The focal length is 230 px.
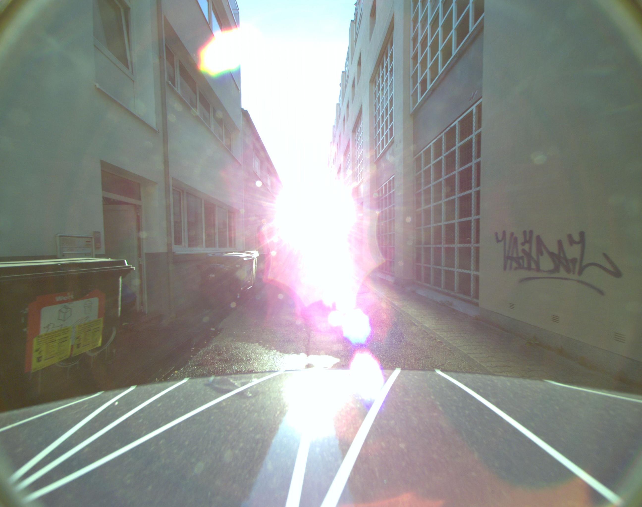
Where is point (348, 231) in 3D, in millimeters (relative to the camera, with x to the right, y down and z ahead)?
(3080, -2879, 26901)

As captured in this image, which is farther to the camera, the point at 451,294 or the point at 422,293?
the point at 422,293

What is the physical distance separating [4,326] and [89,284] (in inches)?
24.4

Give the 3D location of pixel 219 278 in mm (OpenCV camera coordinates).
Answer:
(-2369, 522, 5182)

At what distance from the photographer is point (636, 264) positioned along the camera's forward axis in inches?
86.5

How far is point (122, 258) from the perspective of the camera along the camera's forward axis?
4197mm

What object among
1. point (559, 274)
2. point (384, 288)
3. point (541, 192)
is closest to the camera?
point (559, 274)

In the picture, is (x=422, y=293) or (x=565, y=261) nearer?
(x=565, y=261)

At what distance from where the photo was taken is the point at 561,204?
2818 millimetres

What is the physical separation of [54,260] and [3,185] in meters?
0.84

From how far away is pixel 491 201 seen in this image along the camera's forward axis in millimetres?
3922

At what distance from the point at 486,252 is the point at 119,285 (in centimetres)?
545

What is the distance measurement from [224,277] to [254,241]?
6080mm

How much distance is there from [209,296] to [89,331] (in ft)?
9.85

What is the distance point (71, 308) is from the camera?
2074mm

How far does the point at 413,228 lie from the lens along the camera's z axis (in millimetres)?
7726

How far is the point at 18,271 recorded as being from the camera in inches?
91.9

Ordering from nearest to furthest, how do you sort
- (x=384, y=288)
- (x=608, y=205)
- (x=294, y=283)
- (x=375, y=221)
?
(x=608, y=205)
(x=384, y=288)
(x=294, y=283)
(x=375, y=221)

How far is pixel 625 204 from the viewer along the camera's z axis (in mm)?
2258

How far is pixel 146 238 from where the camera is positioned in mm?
4286

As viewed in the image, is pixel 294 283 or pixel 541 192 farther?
pixel 294 283

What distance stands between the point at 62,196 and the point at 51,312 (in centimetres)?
168

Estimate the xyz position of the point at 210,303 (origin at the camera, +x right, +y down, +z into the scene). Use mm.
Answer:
(-2622, 1100, 5268)
